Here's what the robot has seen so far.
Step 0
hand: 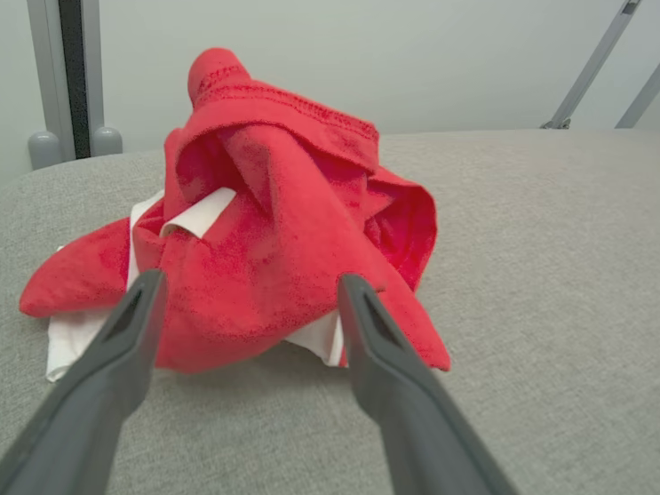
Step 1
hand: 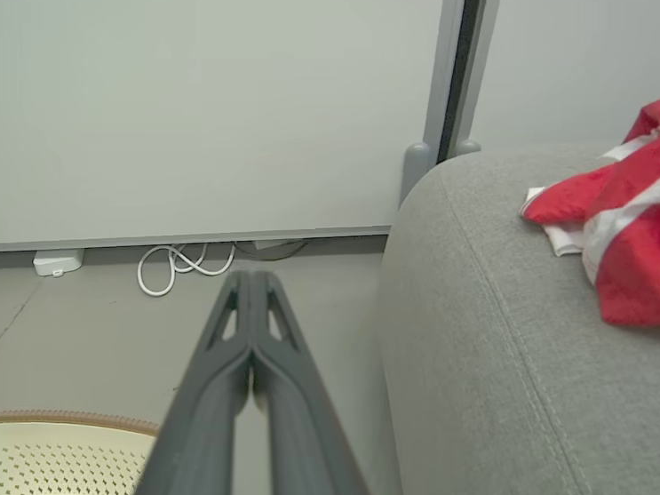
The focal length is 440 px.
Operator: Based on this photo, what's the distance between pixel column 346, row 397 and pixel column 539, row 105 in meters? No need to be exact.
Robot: 0.54 meters
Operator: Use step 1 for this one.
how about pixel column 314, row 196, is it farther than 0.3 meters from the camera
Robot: yes
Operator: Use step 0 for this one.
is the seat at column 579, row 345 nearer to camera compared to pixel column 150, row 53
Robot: yes
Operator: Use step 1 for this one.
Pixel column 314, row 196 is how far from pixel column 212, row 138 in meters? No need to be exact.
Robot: 0.21 meters
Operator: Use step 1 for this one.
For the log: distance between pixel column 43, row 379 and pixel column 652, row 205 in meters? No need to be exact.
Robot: 0.75 meters
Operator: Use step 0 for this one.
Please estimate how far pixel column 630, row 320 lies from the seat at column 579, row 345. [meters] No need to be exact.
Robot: 0.05 meters
